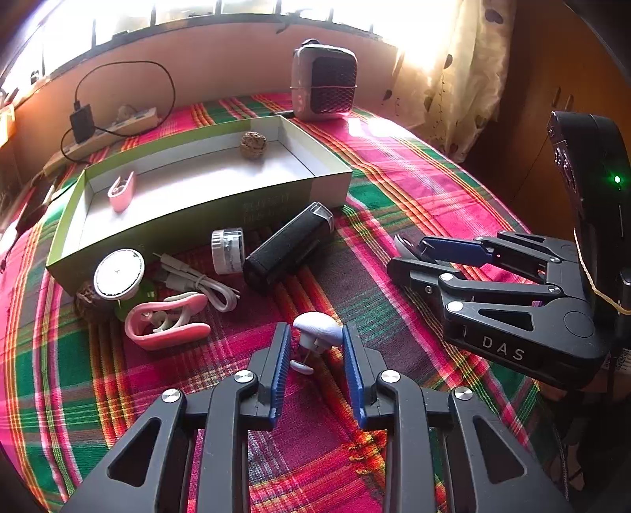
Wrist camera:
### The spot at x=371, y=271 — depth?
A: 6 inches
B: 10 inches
A

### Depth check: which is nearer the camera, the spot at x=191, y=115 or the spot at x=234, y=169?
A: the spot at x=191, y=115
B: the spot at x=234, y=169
B

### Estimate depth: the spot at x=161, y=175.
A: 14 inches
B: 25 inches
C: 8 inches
C

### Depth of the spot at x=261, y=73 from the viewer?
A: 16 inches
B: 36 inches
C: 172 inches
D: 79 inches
A

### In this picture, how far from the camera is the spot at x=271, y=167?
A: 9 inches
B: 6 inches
A

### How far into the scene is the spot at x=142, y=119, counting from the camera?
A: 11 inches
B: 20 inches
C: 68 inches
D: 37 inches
A

